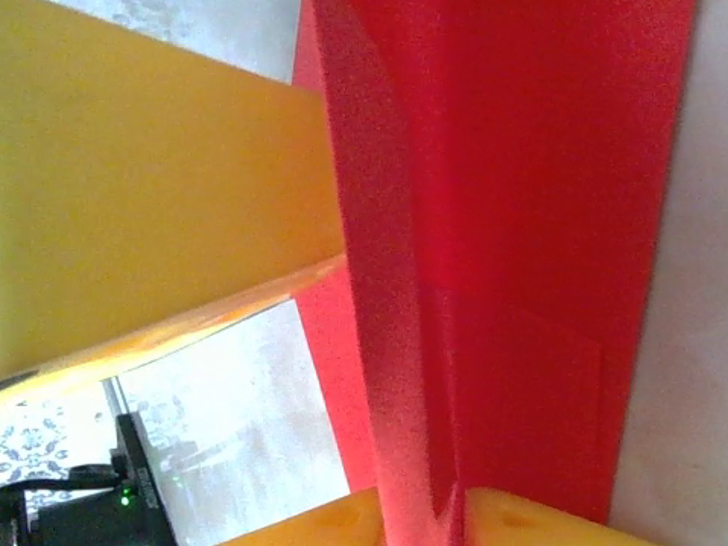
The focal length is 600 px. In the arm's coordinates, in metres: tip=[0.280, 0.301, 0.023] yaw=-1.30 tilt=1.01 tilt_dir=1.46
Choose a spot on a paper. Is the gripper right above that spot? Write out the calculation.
Paper: at (511, 148)
Spot straight below the gripper: (505, 493)
Error right in the image ~ 0.009 m
Error up in the image ~ 0.056 m
Image right, in the arm's axes = (cos(yaw), sin(yaw)) = (cos(-1.30), sin(-1.30)) = (0.267, -0.964)
Image up, in the arm's axes = (-sin(yaw), cos(yaw)) = (0.964, 0.267)
Move = error right * image right + error up * image up = 0.009 * (0.267, -0.964) + 0.056 * (0.964, 0.267) = (0.056, 0.006) m
Goal = tip + move = (0.280, 0.301) + (0.056, 0.006) = (0.336, 0.307) m
Distance to move = sqrt(0.056**2 + 0.006**2) = 0.056 m
Lined up (within 0.02 m)? 0.056 >= 0.02, so no
